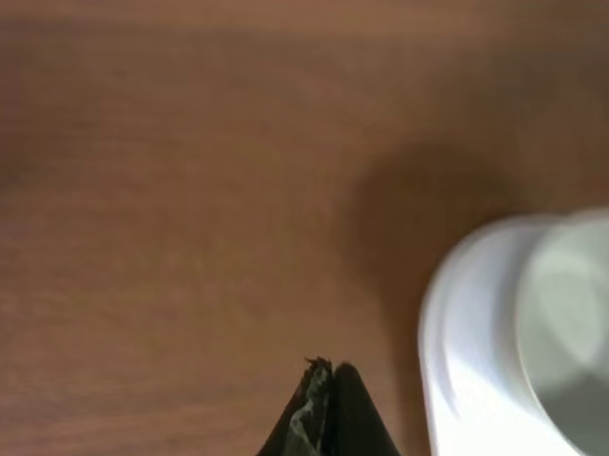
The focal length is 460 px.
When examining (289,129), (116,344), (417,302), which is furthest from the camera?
(289,129)

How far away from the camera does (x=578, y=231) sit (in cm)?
21.6

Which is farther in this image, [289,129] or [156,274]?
[289,129]

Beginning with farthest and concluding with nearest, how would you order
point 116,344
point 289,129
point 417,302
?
point 289,129
point 417,302
point 116,344

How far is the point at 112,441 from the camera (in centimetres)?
24.0

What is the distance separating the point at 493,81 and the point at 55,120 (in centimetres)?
29.6

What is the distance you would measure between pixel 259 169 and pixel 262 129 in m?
0.028

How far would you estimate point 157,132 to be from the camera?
0.949ft

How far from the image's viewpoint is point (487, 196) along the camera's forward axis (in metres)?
0.300

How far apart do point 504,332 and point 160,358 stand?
18.0 centimetres

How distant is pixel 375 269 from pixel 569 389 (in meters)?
0.124

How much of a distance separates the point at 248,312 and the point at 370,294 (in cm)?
7.3

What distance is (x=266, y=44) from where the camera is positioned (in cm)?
31.5

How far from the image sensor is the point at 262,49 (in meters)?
0.313

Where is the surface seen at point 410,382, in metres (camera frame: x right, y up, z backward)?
(0.062, -0.091, -0.261)

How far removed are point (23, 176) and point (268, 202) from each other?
0.460 feet

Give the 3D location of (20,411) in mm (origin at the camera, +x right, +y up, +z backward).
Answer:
(-143, -93, -240)

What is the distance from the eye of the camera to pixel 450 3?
34.3cm

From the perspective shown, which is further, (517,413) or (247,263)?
(247,263)

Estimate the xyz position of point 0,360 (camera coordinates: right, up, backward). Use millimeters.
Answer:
(-156, -68, -246)

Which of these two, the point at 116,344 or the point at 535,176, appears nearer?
the point at 116,344

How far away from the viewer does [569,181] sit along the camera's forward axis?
31.0 centimetres

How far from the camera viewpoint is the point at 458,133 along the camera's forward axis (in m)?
0.311
